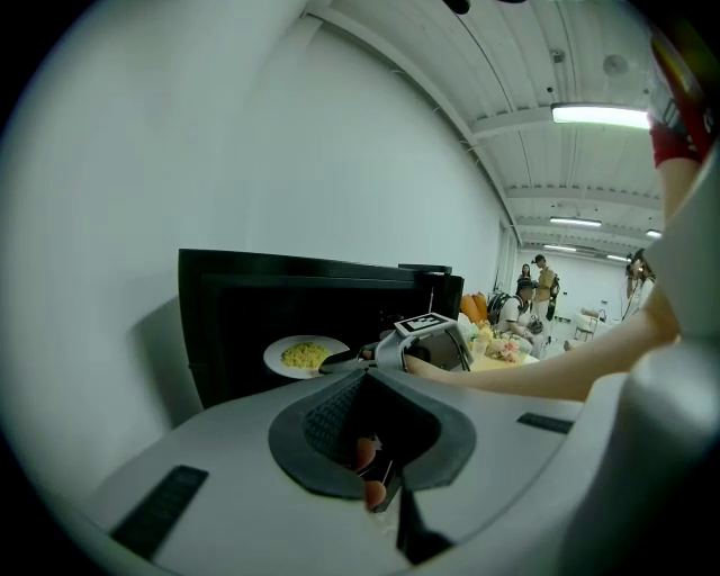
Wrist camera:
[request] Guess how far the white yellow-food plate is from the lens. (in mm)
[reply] 245 mm
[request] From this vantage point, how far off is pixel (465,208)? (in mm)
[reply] 1710 mm
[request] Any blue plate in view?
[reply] no
